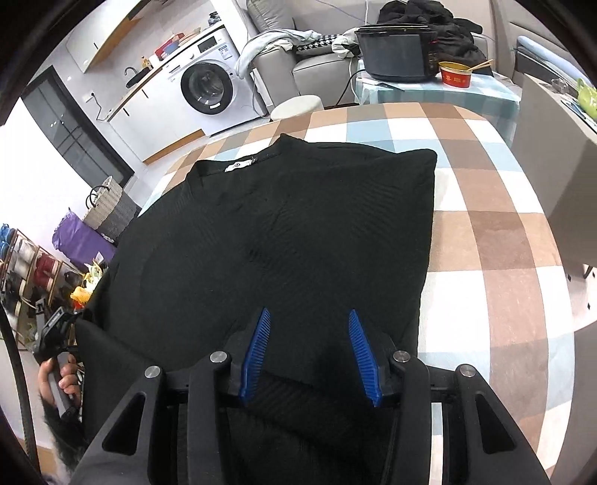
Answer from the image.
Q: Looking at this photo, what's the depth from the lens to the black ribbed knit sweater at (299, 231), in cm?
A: 22.5 cm
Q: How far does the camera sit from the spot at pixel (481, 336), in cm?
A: 13.3 cm
